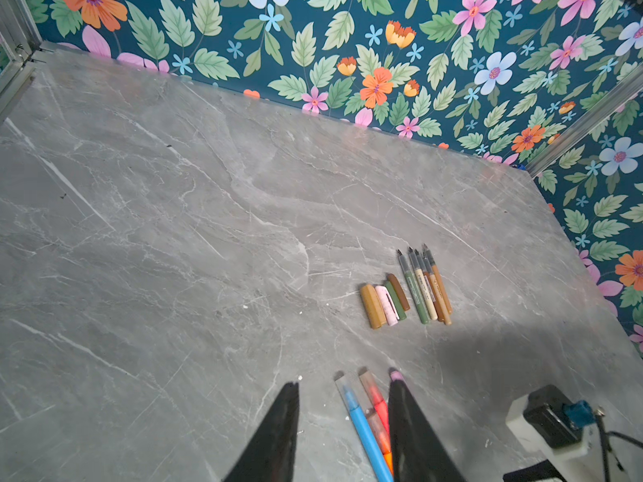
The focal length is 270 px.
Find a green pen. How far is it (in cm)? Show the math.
Pixel: (417, 296)
Endpoints: (400, 251), (427, 323)
Size in pixels = √((427 - 400)² + (323 - 251)²) = 77 px
Real size ≈ 12.0 cm
Distance from the camera = focal length × real size / size in pixels = 270 × 12.0 / 77 = 42.1 cm
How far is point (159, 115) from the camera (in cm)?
44.0
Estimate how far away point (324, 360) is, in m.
0.34
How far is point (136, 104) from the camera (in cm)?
43.5
